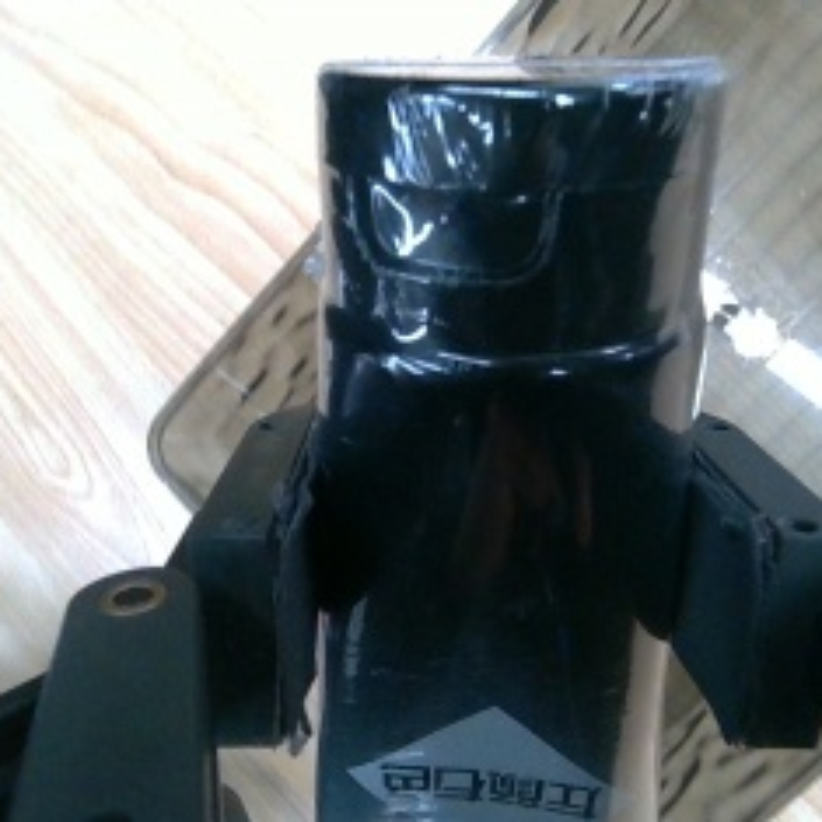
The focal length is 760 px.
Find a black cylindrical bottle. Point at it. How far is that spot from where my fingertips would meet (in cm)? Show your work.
Where the fingertips would meet: at (481, 477), depth ≈ 11.2 cm
Black cylindrical bottle: at (519, 173), depth ≈ 6.4 cm
Ahead = object depth - fingertip depth = 6.4 - 11.2 = -4.8 cm
Right of the fingertips ≈ -0.1 cm
Down from the fingertips ≈ -2.9 cm
Distance = √(ahead² + right² + down²) = √((-4.8)² + (-0.1)² + (-2.9)²) = 5.6 cm
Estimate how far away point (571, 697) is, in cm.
8.1
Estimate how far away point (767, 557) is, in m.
0.073
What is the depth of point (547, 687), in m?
0.080
